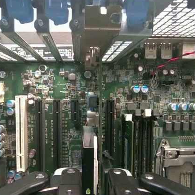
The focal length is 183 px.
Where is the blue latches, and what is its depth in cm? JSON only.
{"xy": [50, 6], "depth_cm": 9.2}
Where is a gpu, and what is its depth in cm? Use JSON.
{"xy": [90, 151], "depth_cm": 12.3}
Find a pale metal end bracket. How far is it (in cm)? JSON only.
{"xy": [96, 28], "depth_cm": 10.2}
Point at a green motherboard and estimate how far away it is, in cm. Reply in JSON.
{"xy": [58, 89], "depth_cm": 21.5}
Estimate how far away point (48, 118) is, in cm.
21.6
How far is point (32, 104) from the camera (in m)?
0.209
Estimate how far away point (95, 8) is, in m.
0.100
